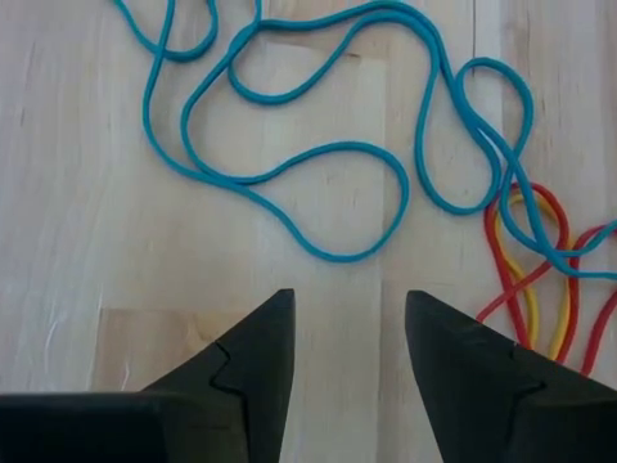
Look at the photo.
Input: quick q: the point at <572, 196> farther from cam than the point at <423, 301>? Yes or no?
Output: Yes.
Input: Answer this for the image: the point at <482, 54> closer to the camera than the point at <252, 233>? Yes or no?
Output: No.
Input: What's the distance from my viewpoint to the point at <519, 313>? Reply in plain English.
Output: It's 142 mm away.
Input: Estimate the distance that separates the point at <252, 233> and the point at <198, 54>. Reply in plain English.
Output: Estimated: 62 mm.
